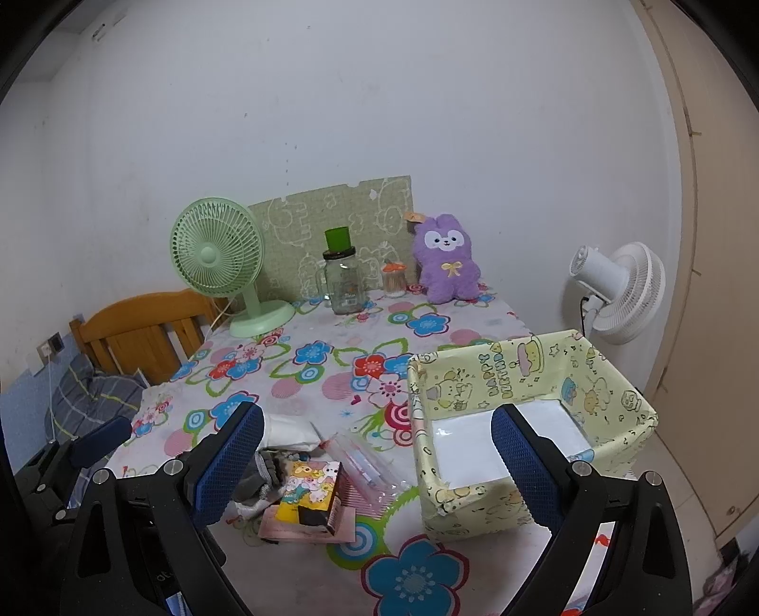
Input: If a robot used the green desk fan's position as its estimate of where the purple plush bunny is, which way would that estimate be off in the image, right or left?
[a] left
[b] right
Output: [a]
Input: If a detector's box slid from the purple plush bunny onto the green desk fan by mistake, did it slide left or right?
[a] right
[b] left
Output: [b]
